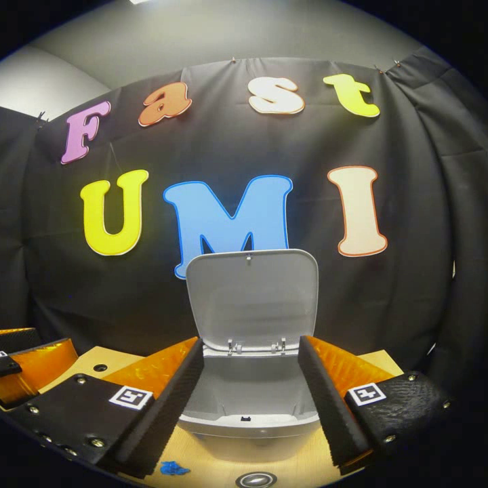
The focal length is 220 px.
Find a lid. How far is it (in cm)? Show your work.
Location: (251, 287)
Edges: (190, 304), (316, 298)
Apparent size = sqrt((316 - 190)^2 + (304 - 298)^2) = 126 px
True size: about 19.7 cm
Depth = focal length * true size / apparent size = 220 * 19.7 / 126 = 34.4 cm
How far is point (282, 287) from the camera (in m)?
0.315
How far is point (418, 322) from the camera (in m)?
0.585
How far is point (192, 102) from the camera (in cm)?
55.2
